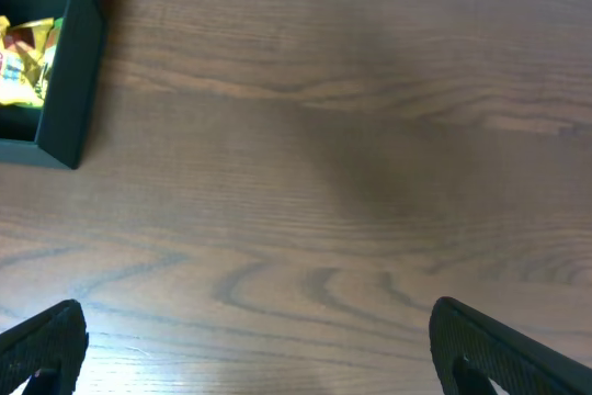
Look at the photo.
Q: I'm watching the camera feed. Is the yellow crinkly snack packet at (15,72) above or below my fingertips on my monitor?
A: above
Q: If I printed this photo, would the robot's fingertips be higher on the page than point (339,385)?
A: yes
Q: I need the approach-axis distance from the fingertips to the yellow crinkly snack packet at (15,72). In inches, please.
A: ~11.3 in
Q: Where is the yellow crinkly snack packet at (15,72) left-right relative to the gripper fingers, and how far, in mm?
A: left: 232 mm
